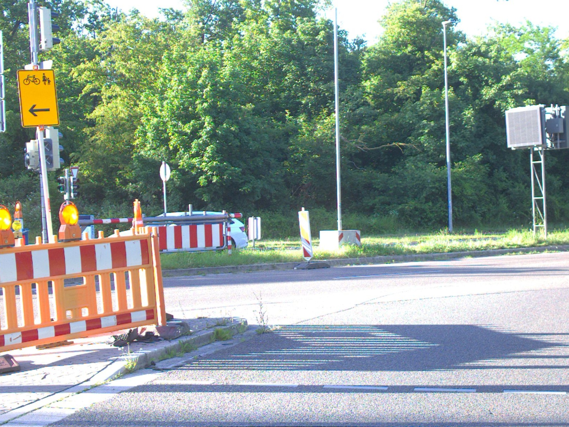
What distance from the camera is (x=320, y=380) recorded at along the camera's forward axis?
10.2 meters

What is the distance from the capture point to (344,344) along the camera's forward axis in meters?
12.6

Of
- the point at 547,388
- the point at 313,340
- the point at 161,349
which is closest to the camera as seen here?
the point at 547,388

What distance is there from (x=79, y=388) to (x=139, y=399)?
733 mm

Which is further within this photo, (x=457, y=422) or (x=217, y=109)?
(x=217, y=109)

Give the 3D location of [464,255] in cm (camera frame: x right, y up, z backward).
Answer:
(451, -104, -3061)

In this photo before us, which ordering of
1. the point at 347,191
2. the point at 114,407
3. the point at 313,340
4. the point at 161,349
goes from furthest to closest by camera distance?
1. the point at 347,191
2. the point at 313,340
3. the point at 161,349
4. the point at 114,407

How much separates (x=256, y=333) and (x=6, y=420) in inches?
215

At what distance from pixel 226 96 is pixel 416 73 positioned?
52.2ft

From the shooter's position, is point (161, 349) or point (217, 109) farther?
point (217, 109)

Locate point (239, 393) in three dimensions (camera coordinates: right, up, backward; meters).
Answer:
(-0.35, -1.39, -9.50)

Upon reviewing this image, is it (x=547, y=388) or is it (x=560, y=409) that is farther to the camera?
(x=547, y=388)

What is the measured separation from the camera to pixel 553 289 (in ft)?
64.2

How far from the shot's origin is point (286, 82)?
6661 cm

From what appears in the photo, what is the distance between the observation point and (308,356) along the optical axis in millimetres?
11580

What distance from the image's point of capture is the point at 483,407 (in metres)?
8.93

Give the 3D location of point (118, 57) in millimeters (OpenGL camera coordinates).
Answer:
(-8429, 7855, -61679)

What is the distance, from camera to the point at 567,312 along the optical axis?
15.9 m

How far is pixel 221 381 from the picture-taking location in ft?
33.0

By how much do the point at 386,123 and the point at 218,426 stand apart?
56361mm

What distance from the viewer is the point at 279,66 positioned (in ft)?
220

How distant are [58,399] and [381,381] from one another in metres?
2.67

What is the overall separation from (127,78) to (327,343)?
2030 inches
